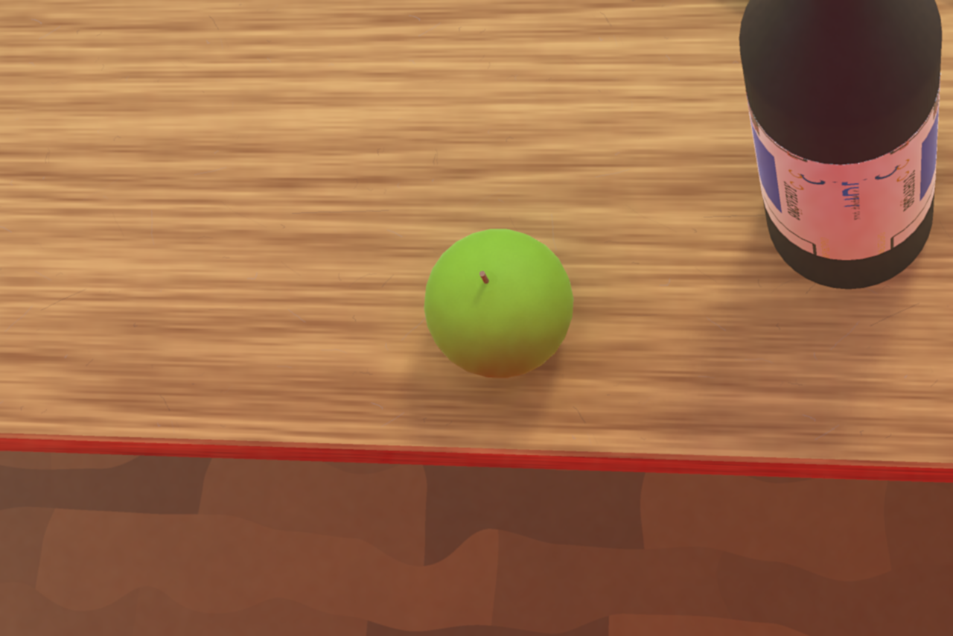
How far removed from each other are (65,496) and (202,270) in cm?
86.1

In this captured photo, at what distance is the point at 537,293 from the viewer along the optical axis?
3.058ft

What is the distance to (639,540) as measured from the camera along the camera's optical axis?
1735 mm

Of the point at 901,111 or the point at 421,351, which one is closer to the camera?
the point at 901,111

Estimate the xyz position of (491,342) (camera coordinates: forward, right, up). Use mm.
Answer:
(933, 6, -11)

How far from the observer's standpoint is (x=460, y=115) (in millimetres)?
1028

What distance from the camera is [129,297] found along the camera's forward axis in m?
1.03

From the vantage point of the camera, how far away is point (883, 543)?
1697 mm

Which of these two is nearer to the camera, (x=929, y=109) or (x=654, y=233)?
(x=929, y=109)

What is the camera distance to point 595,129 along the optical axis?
1.01 meters

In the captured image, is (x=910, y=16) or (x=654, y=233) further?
(x=654, y=233)

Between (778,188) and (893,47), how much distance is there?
0.12m

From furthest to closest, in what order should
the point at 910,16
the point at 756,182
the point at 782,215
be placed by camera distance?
1. the point at 756,182
2. the point at 782,215
3. the point at 910,16

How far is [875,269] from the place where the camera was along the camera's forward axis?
94.3 cm

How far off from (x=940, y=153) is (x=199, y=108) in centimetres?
36.2

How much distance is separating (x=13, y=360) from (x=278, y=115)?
17.6 centimetres

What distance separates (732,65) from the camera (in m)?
1.01

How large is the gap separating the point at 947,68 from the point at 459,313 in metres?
0.26

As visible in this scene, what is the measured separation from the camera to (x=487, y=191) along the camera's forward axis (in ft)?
3.32

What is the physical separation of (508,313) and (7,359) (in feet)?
0.87

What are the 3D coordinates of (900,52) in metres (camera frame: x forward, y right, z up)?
(0.773, 0.155, 0.097)

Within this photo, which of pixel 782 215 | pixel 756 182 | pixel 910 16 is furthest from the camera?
pixel 756 182

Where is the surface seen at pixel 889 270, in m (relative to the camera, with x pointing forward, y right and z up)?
(0.951, 0.185, 0.021)
